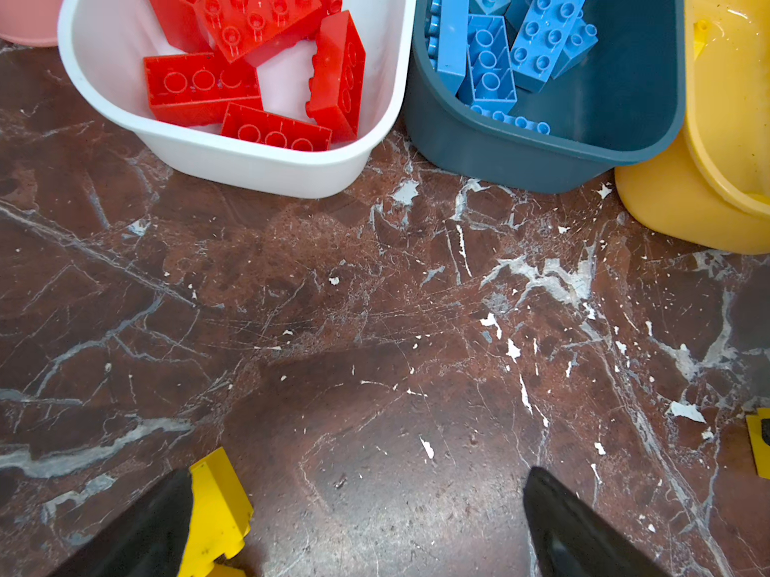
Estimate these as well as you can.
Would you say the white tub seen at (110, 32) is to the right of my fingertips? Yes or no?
no
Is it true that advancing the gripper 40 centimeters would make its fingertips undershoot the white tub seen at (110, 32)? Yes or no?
no
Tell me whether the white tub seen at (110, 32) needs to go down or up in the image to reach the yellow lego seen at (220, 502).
down
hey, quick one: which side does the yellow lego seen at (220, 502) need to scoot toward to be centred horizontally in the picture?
right
